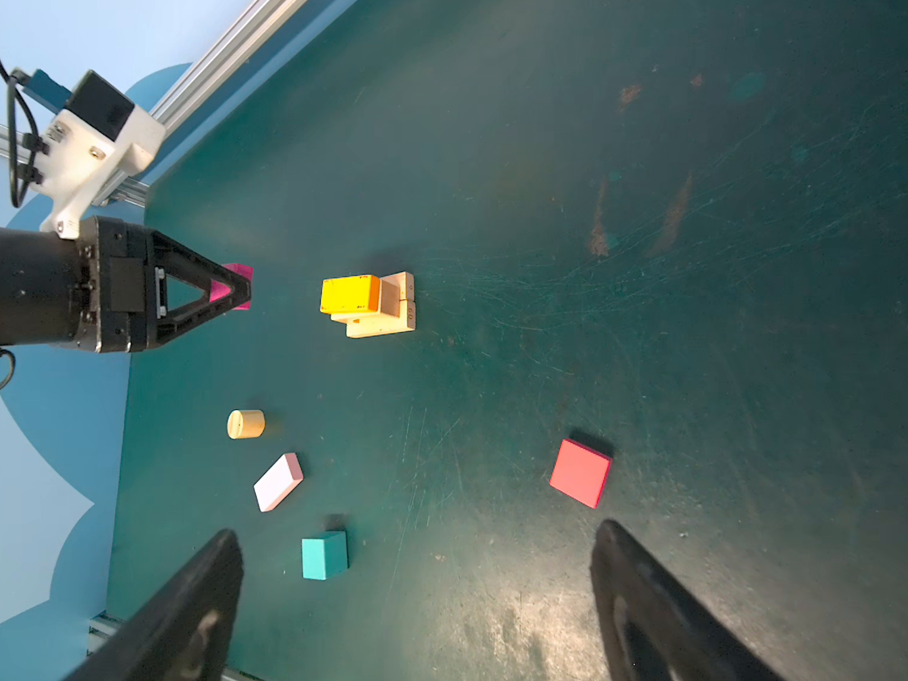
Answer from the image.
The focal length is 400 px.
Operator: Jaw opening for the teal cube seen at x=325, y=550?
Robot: Approx. 39 millimetres.
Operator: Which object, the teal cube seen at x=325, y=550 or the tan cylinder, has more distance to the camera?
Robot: The tan cylinder.
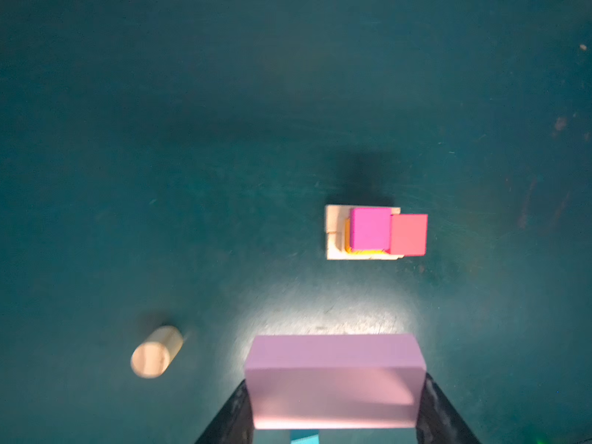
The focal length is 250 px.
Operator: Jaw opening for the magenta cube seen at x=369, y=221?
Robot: Approx. 31 millimetres.
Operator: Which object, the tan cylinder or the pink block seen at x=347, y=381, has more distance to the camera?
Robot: The tan cylinder.
